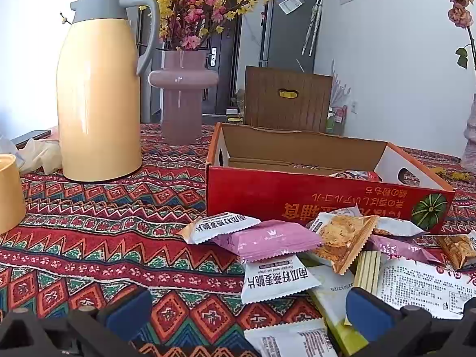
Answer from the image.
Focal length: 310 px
Judging by the image, which way, down or up, should the yellow-green packet seen at (330, 290) go to reach the red box seen at (318, 197)?
Up

The white snack packet seen at (278, 280) needs to end up where the red box seen at (318, 197) is; how far left/right, up/down and forward/back should it go by the camera's axes?
5.3 cm to the right, 7.1 cm up, 9.7 cm forward

Right or left? Which way must the yellow-green packet seen at (330, 290) be moved for it to appear horizontally centred in the photo?
Left

